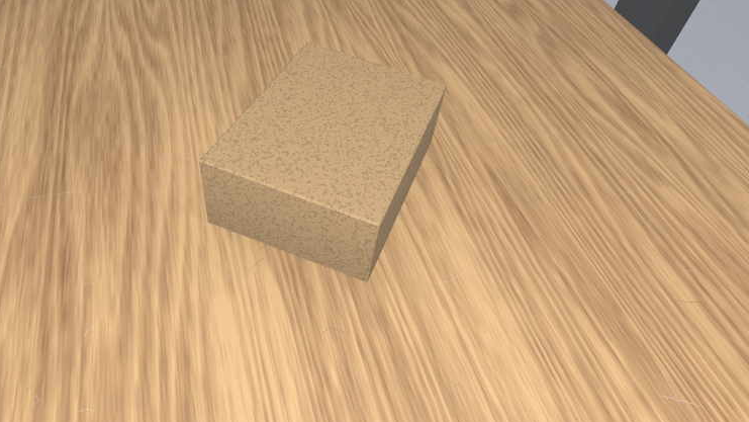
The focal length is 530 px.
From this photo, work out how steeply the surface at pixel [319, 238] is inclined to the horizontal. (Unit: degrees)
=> 90°
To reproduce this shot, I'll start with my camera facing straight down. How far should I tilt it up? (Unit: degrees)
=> 43°
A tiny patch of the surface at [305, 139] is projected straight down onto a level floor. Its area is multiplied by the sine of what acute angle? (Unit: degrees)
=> 90°
